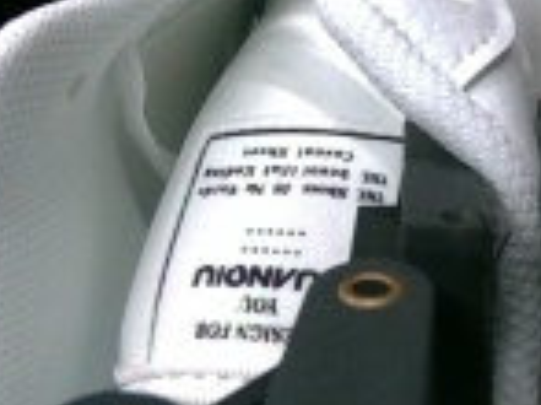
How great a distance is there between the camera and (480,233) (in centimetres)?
7.6

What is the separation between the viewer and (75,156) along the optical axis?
115mm

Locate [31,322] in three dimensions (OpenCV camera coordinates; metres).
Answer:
(-0.028, 0.014, 0.108)

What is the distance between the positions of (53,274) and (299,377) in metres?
0.058

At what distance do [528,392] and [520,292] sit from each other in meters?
0.010

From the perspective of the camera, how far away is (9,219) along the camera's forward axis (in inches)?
4.13

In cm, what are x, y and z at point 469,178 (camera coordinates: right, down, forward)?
(2.2, -0.3, 8.5)

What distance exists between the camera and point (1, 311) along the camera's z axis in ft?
0.345

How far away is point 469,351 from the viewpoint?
0.079m

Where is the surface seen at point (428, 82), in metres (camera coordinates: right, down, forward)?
(0.018, -0.014, 0.090)

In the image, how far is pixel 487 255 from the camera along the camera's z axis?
3.03 inches

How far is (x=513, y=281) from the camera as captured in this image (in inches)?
3.38

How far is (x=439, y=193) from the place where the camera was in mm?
82

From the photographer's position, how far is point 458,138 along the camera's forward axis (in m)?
0.089
